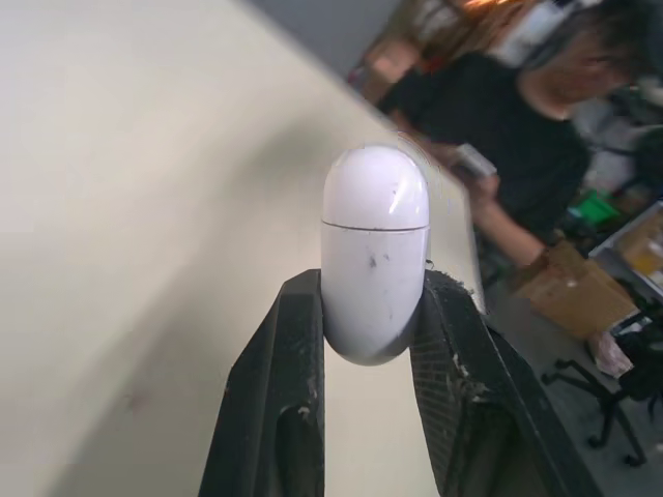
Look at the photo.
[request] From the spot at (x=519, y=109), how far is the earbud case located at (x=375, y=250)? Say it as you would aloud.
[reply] Nine hundred forty-nine millimetres
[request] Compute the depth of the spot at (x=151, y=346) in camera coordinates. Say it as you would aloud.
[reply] One hundred forty-three millimetres
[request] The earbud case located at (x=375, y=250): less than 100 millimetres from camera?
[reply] Yes
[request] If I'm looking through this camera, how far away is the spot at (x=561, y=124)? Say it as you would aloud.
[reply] Eight hundred sixty-six millimetres
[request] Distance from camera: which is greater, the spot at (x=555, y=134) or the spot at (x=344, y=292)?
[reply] The spot at (x=555, y=134)
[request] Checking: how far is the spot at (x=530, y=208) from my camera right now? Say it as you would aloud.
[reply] Eight hundred ninety-two millimetres
